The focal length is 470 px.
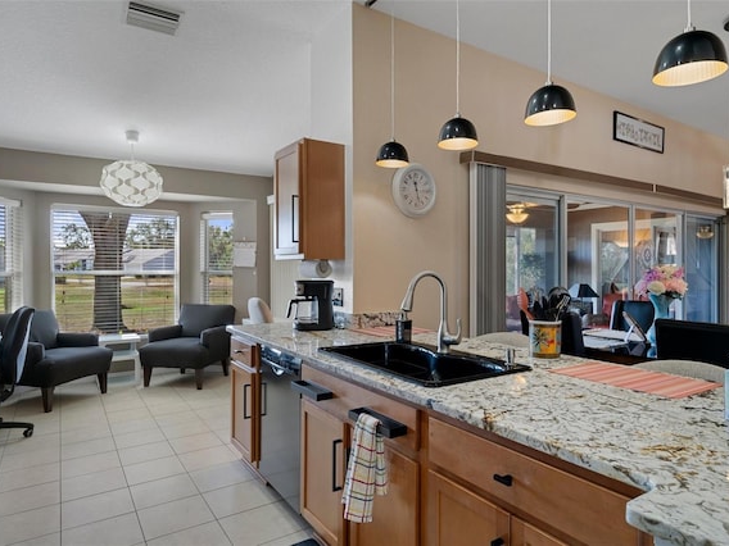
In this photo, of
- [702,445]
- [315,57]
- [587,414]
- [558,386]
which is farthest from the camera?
[315,57]

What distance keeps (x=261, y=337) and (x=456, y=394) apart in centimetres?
147

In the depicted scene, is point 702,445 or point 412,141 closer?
point 702,445

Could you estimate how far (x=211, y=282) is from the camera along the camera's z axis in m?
6.79

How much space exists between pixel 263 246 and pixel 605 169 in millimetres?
4425

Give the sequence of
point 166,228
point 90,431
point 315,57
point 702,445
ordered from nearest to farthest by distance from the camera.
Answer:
point 702,445
point 315,57
point 90,431
point 166,228

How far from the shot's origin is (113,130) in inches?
181

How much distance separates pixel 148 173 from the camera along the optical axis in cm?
419

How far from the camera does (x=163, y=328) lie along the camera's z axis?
18.9 feet

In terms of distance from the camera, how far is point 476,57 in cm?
341

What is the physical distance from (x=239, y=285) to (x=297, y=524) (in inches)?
184

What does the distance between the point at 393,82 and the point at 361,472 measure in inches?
95.6

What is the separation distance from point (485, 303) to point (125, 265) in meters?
5.10

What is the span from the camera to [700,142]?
537 cm

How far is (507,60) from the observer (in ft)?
11.7

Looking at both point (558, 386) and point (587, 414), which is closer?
point (587, 414)

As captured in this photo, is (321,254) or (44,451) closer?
(321,254)

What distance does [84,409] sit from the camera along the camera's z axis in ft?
14.6

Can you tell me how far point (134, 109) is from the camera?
13.4ft

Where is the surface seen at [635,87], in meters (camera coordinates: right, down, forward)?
(2.38, -1.63, 4.07)

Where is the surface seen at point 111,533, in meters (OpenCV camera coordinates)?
(-1.25, 1.29, 2.33)

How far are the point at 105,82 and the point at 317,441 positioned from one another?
3138 millimetres

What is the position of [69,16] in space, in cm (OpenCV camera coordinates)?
(-166, -145, 268)
